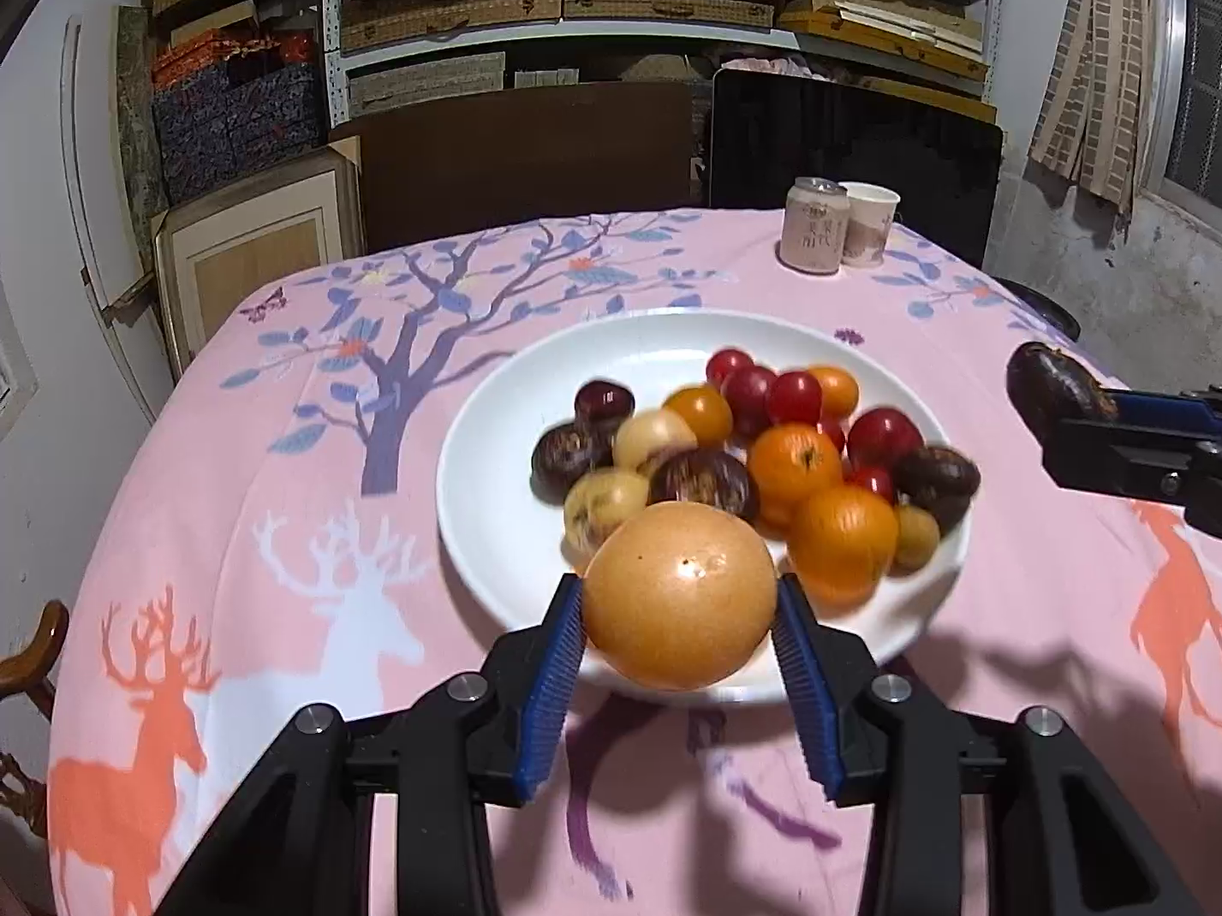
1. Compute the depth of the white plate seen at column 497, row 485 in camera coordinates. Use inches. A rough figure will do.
10 inches.
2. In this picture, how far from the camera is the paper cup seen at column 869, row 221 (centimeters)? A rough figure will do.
48 centimeters.
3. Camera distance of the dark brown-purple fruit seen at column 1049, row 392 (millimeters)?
117 millimeters.
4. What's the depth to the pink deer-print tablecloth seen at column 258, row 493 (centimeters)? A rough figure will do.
24 centimeters.
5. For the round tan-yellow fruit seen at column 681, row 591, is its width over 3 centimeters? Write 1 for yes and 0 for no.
1
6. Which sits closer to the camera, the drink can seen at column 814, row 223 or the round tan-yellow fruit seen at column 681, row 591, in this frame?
The round tan-yellow fruit.
